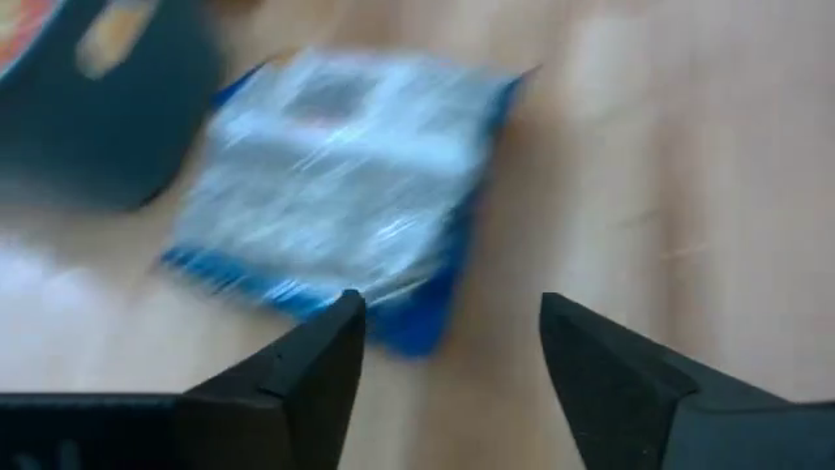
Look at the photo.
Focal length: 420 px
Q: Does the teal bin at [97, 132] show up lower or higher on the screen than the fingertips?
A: In the image, the teal bin at [97, 132] appears higher than the fingertips.
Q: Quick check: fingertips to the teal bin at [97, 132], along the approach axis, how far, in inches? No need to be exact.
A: Around 3 inches forward.
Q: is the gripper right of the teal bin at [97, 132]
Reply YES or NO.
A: YES
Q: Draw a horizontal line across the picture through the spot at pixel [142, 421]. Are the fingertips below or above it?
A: The fingertips appear above the spot at pixel [142, 421] in the picture.
